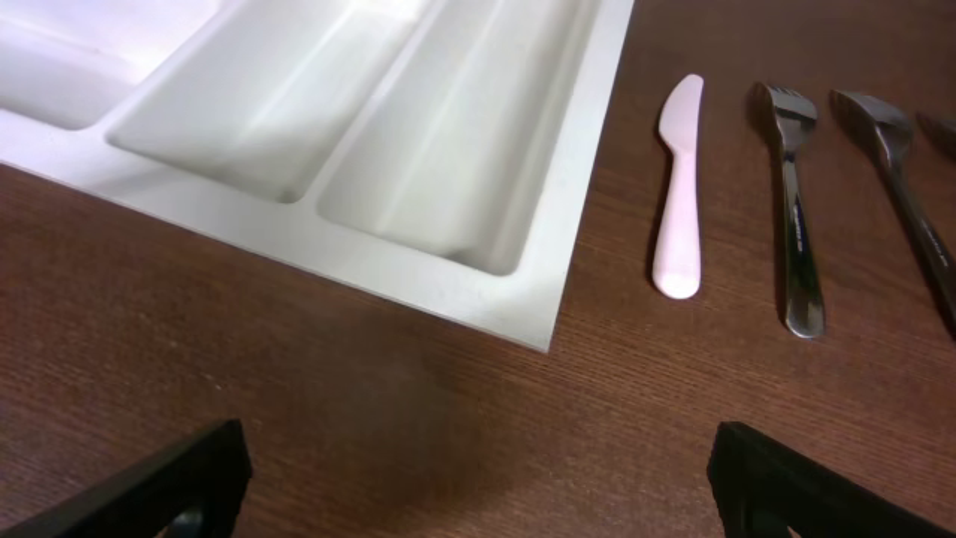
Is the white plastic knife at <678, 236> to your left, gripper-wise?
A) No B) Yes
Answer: A)
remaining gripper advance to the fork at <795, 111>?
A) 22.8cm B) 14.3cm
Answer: A)
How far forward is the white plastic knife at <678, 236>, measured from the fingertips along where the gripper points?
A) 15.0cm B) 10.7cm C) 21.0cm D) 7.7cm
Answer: A)
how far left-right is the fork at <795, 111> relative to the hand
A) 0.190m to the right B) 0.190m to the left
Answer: A)
